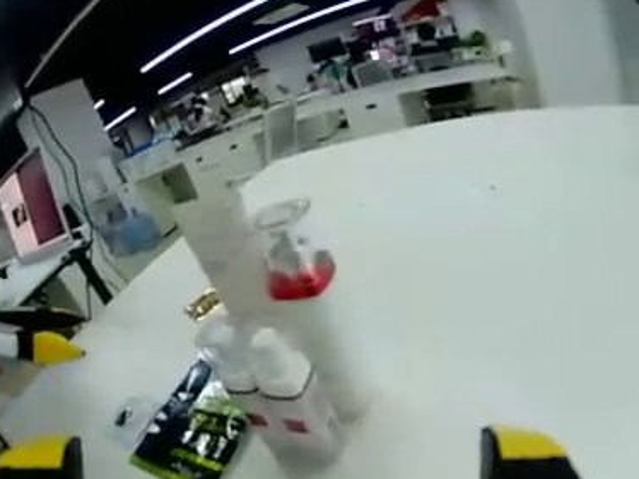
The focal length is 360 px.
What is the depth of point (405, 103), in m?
2.140
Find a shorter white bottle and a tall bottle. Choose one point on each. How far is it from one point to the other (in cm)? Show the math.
Shorter white bottle: pixel (296, 402), depth ≈ 19.8 cm
Tall bottle: pixel (301, 269), depth ≈ 21.0 cm
Difference in the image plane ≈ 7.7 cm
Depth difference = 21.0 − 19.8 = 1.2 cm
Total distance = √(difference in the image plane² + depth difference²) = √(7.7² + 1.2²) = 7.8 cm
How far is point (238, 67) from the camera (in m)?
4.908
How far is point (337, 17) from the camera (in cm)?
437.7
